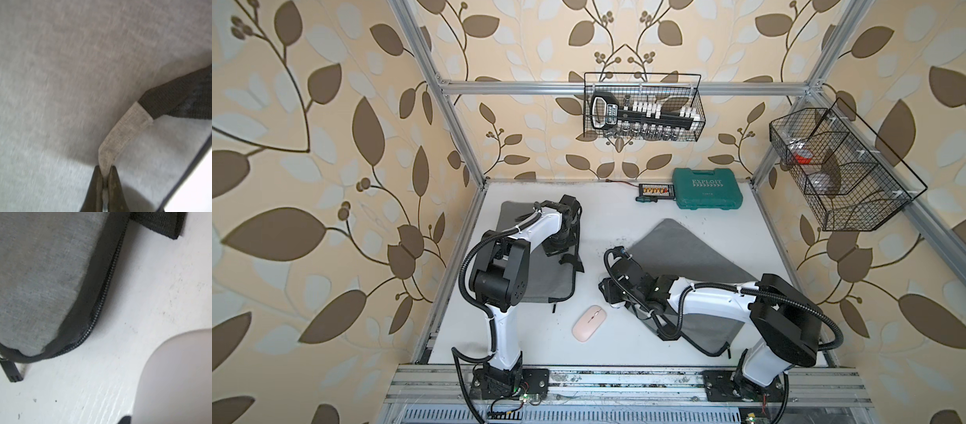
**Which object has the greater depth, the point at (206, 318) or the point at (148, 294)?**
Checking the point at (206, 318) against the point at (148, 294), the farther from the camera turns out to be the point at (148, 294).

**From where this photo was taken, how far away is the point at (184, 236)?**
The camera is separated from the point at (184, 236) by 18.3 cm.

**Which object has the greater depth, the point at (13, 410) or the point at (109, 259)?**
Of the point at (13, 410) and the point at (109, 259), the more distant from the viewpoint is the point at (13, 410).

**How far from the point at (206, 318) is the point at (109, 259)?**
The distance from the point at (109, 259) to the point at (206, 318) is 7.0 cm.

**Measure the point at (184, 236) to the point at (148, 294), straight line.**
Measured in 3D, the distance from the point at (184, 236) to the point at (148, 294) is 4.6 cm.

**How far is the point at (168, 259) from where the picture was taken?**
The estimated depth of the point at (168, 259) from the camera is 18.9 cm.

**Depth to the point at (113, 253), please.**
Seen from the camera, the point at (113, 253) lies at a depth of 17.7 cm.

